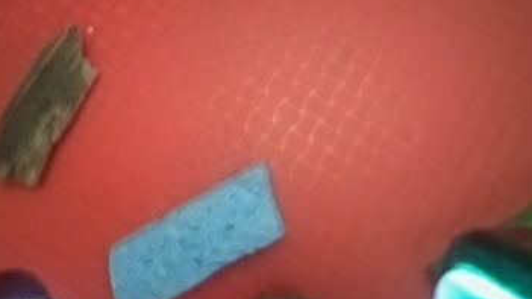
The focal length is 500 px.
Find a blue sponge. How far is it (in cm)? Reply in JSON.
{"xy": [165, 258], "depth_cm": 17.7}
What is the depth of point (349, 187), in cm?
20.1
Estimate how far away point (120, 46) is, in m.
0.209
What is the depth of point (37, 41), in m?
0.210
